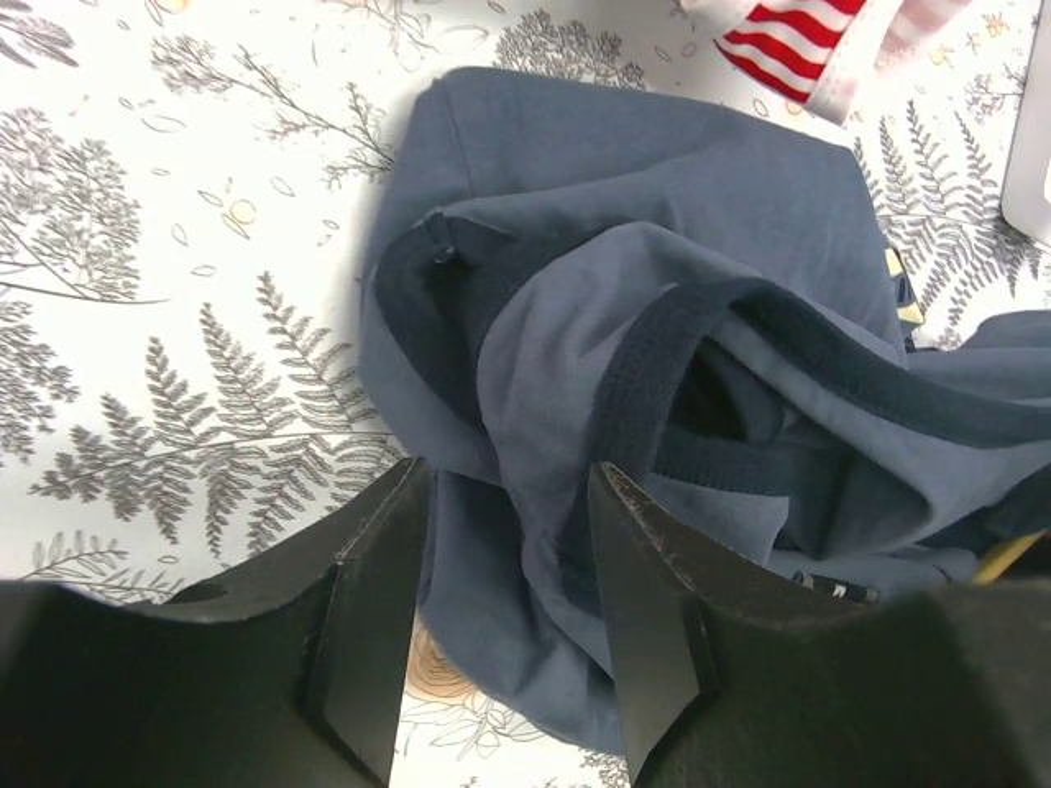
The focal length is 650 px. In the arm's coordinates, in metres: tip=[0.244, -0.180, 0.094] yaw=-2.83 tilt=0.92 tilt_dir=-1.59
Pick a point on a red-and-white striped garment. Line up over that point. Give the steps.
Red-and-white striped garment: at (812, 50)
Going straight down, the gripper lands at: (452, 458)
Error right in the picture ≈ 0.086 m
Error up in the picture ≈ 0.112 m
Picture right, in the arm's axes = (cos(yaw), sin(yaw)) = (cos(-2.83), sin(-2.83)) = (-0.952, -0.307)
Picture up, in the arm's axes = (-sin(yaw), cos(yaw)) = (0.307, -0.952)
Move = error right * picture right + error up * picture up = 0.086 * (-0.952, -0.307) + 0.112 * (0.307, -0.952) = (-0.047, -0.133) m
New position = tip + move = (0.244, -0.180) + (-0.047, -0.133) = (0.197, -0.313) m
Distance to move = sqrt((-0.047)^2 + (-0.133)^2) = 0.141 m
Lined up before moving (within 0.02 m)? 0.141 >= 0.02, so no
